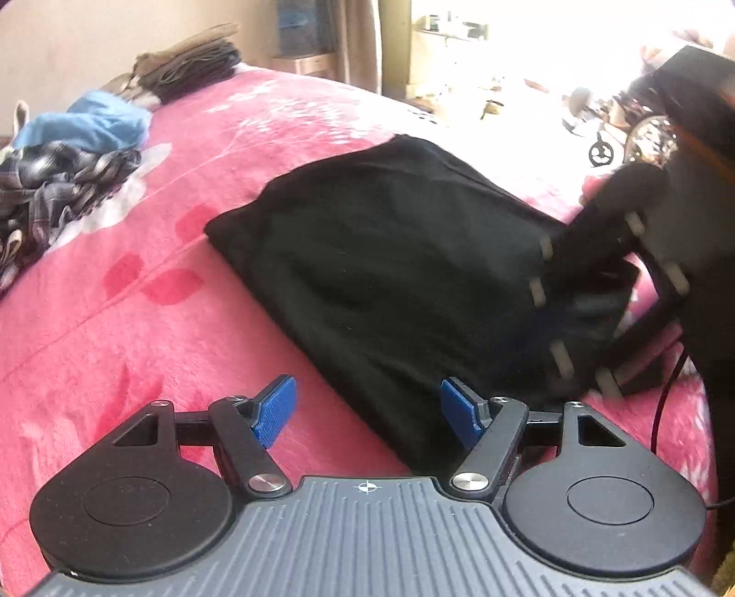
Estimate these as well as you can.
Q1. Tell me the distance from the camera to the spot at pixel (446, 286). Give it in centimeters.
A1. ~21 centimeters

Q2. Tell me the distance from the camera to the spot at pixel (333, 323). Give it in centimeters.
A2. ~20 centimeters

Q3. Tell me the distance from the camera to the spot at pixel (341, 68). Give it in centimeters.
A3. ~138 centimeters

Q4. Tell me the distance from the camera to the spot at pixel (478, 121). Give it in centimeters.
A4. ~162 centimeters

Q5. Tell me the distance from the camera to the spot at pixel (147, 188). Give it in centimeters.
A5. ~31 centimeters

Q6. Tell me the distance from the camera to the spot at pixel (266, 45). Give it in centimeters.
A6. ~131 centimeters

